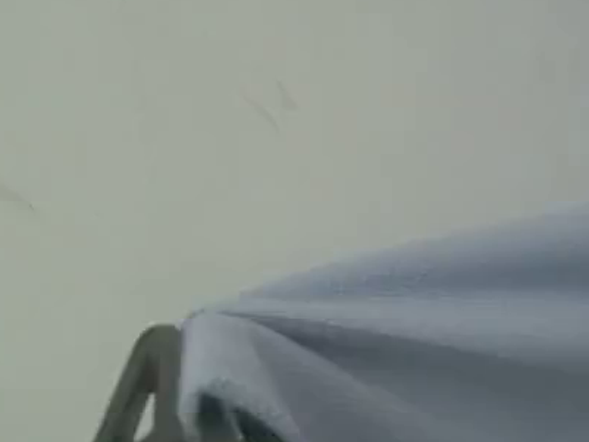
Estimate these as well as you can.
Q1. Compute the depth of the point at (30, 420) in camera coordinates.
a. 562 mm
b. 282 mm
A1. b

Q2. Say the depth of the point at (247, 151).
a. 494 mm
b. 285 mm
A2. b

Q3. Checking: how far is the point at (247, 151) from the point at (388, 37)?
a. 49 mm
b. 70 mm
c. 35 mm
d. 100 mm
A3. b

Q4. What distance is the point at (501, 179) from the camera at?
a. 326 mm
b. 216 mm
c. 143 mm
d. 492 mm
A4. a

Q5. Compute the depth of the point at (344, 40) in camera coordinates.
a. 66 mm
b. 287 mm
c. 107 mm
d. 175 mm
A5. b

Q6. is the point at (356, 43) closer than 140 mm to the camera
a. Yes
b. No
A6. b

